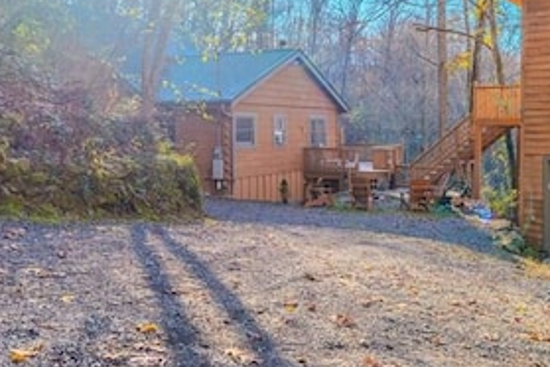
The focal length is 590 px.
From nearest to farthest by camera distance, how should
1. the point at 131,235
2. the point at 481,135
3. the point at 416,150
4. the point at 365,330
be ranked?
the point at 365,330 → the point at 131,235 → the point at 481,135 → the point at 416,150

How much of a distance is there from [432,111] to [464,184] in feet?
36.3

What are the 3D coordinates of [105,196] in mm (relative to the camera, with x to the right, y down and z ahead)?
(-2097, 133, 8276)

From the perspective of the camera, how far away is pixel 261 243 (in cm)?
719

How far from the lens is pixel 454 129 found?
52.7 feet

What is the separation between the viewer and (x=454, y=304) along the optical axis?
16.1 feet

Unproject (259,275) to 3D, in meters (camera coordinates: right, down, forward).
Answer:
(-0.09, 0.80, 5.44)

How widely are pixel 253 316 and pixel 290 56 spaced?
16721 millimetres

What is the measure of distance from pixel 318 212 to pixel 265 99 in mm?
5542

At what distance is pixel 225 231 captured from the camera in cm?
807

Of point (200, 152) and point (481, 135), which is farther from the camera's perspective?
point (200, 152)

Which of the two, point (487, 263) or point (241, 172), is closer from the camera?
point (487, 263)

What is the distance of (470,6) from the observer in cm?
1789

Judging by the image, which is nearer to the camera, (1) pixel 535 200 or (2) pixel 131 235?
(2) pixel 131 235

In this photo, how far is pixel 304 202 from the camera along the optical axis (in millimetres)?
18854

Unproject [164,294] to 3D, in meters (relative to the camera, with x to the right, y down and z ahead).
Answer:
(-0.74, 0.78, 4.54)

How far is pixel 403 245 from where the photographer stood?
857cm

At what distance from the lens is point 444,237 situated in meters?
10.9

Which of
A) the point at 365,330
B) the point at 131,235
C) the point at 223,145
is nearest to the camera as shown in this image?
the point at 365,330

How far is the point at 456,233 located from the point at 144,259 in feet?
25.2

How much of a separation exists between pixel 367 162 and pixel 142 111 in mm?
8264

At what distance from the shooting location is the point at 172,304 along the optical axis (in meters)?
4.30

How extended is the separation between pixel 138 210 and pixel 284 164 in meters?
11.8
